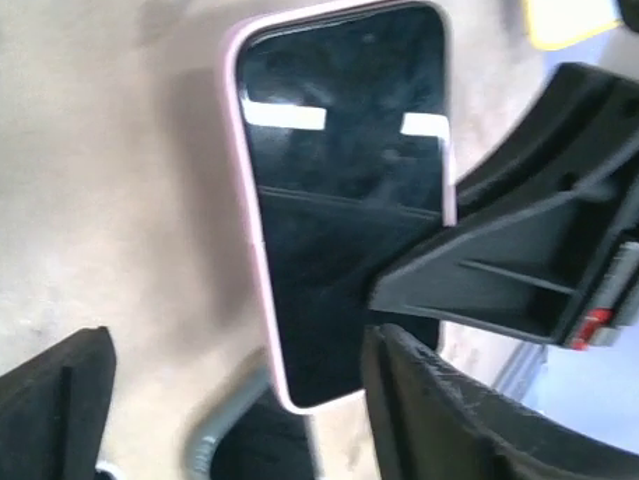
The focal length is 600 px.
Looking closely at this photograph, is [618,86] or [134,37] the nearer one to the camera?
[134,37]

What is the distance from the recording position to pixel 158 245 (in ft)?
0.730

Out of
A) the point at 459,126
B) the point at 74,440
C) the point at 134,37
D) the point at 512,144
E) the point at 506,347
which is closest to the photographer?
the point at 74,440

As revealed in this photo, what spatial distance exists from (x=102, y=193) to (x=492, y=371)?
535 mm

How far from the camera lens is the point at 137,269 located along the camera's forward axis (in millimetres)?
216

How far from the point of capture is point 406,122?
20.3 cm

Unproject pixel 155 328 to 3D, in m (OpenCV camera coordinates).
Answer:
(-0.063, 0.034, 0.226)

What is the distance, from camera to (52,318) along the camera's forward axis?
18.7 centimetres

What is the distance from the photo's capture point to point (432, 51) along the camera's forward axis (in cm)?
19.7

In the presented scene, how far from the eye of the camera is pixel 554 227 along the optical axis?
23.0 centimetres

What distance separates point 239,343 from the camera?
0.272 meters

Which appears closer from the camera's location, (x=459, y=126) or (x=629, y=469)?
(x=629, y=469)

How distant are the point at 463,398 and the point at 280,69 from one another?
11.3 centimetres

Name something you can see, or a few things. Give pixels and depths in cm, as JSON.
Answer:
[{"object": "dark screen", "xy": [348, 175], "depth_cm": 20.1}]

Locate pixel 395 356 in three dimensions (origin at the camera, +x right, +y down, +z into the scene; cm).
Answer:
(1.5, 2.3, 12.2)

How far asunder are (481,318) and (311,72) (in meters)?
0.118

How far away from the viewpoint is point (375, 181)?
206 mm

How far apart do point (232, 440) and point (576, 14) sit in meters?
0.458
